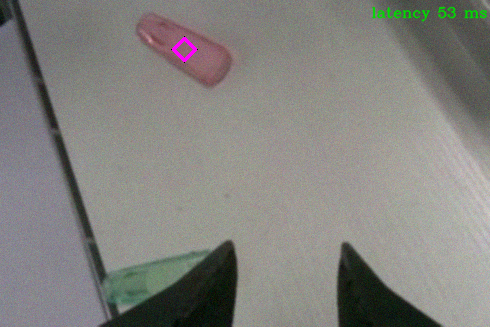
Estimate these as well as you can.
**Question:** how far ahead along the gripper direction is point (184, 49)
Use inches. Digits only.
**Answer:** 8.7

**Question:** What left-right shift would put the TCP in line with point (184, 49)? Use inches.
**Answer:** left by 3.2

